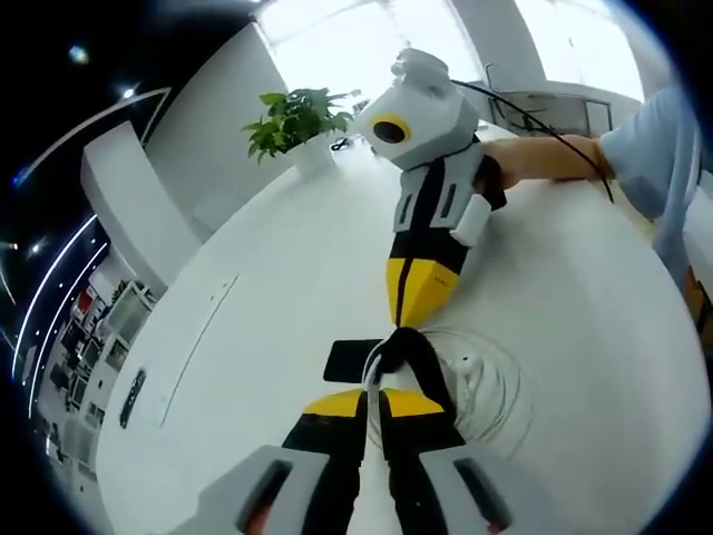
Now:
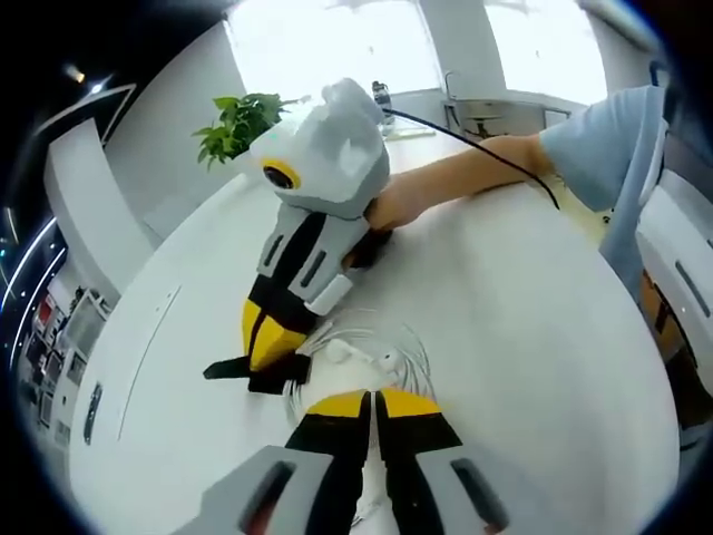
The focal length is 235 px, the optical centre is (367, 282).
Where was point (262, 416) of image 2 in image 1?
hidden
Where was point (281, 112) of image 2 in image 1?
[330, 106]
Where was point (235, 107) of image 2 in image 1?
[283, 102]
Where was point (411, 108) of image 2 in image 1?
hidden
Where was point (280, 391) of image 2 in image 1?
[358, 379]
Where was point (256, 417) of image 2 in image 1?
hidden
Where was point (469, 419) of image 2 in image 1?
[548, 404]
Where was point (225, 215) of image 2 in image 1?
[280, 207]
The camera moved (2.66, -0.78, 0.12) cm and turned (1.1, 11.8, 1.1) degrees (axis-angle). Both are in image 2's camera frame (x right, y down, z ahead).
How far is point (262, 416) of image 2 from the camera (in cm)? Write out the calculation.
Same point in image 1: hidden, so can't triangulate
Estimated depth ≈ 13.7 cm
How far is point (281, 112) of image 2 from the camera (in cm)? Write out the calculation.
Same point in image 1: (330, 106)
Lens distortion: too large to triangulate
Estimated depth ≈ 56.3 cm
